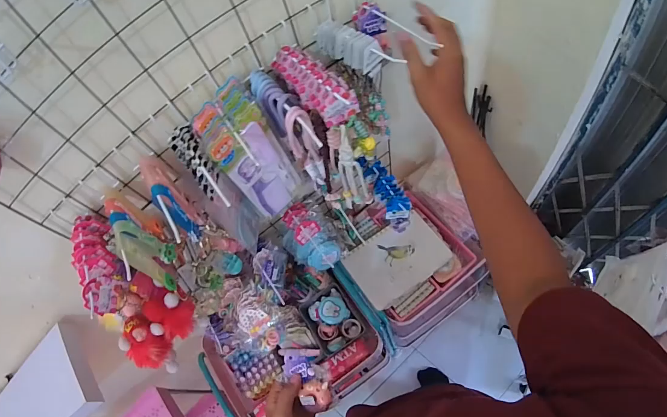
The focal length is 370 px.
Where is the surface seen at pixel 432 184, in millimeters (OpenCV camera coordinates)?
(228, -57, 836)

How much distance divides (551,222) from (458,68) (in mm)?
1032

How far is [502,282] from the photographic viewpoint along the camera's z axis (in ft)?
1.303

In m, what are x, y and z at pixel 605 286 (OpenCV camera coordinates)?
(0.416, 0.115, 0.447)

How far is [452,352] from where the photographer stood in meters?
1.350

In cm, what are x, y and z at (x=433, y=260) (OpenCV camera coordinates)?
(21.9, 11.4, 79.2)

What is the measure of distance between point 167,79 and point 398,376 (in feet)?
4.222

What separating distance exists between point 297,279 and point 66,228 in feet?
1.635

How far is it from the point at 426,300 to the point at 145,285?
58.1 cm

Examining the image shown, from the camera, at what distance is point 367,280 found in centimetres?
77.4

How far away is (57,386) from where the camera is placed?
0.415 meters

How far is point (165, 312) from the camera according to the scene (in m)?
0.417

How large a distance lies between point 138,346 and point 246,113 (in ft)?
1.021

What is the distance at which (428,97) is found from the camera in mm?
420

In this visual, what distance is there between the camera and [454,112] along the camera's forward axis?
0.416 m

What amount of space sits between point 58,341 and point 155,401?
29.3cm

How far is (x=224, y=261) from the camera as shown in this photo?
1.715 feet

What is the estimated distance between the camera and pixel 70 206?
379mm
